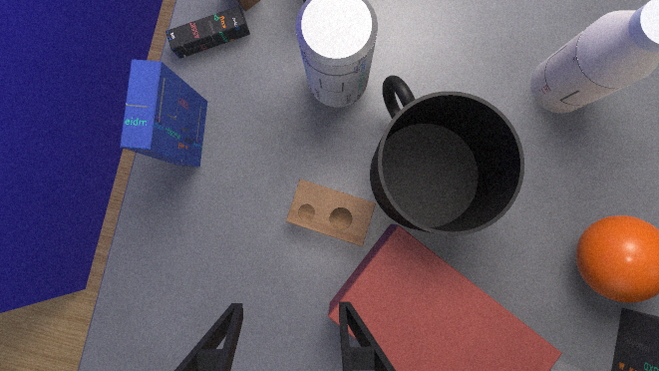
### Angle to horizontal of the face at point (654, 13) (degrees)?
0

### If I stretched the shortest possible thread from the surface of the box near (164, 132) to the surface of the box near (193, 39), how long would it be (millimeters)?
38

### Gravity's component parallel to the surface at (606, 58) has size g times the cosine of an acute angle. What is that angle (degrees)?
22

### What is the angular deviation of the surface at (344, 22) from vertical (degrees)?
90

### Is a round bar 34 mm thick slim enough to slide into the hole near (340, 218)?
nope

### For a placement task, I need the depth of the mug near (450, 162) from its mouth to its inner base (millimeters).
105

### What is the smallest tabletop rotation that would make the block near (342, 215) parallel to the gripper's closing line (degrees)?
19

